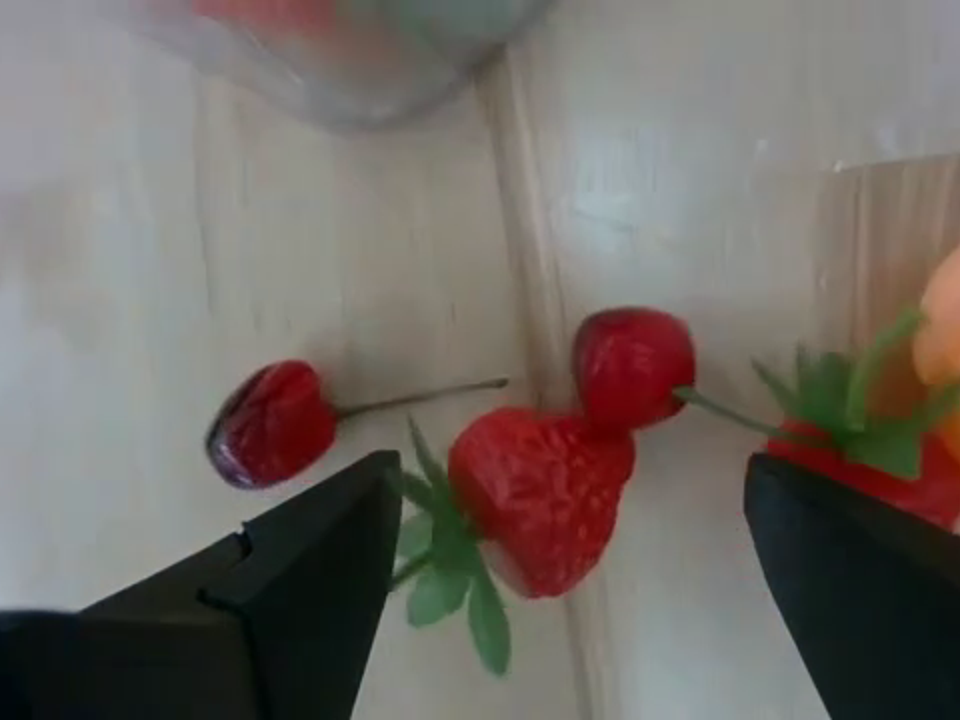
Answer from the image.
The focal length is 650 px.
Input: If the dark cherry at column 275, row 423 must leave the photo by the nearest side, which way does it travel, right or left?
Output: left
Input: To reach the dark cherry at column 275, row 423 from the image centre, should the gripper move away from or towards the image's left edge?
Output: towards
